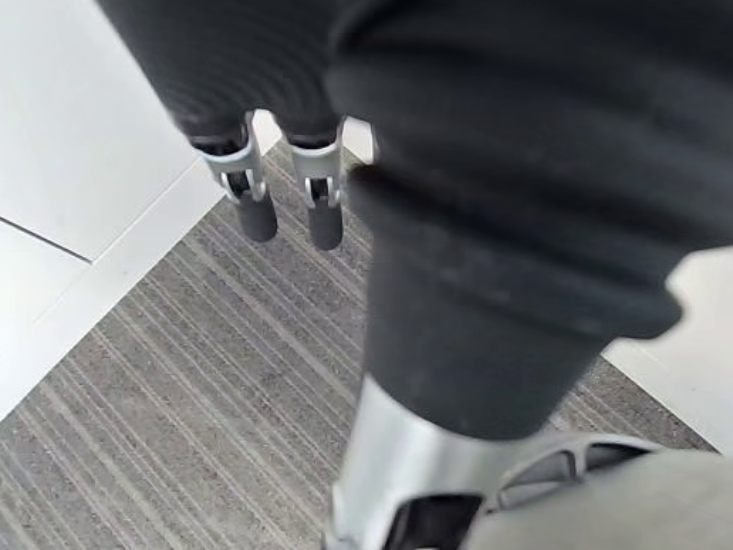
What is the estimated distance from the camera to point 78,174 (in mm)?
494

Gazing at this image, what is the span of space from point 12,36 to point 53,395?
0.438 meters

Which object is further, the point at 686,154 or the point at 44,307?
the point at 44,307

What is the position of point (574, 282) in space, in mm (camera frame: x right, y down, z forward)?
(25, 1, 50)

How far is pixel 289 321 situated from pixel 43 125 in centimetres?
31.9

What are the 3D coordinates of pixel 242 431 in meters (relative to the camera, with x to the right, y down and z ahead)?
(-0.154, 0.195, 0.537)

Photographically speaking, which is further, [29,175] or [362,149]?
[362,149]

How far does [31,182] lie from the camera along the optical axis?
0.457 m

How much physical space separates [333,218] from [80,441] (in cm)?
56.6

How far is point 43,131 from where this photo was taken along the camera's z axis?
0.430 metres

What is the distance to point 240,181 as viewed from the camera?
150 mm

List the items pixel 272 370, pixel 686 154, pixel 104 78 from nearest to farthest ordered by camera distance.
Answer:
pixel 686 154 → pixel 104 78 → pixel 272 370

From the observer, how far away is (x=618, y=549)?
10.1cm

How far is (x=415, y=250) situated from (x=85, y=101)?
507 mm

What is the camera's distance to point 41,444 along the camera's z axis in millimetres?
568

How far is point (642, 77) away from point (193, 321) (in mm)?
612

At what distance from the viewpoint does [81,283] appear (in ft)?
2.016

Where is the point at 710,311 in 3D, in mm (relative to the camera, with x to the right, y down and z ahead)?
(264, 28, 316)

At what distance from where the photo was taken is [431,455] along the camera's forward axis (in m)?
0.067

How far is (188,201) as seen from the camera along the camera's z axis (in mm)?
637

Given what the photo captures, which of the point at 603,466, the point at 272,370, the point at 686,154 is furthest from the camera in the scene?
the point at 272,370
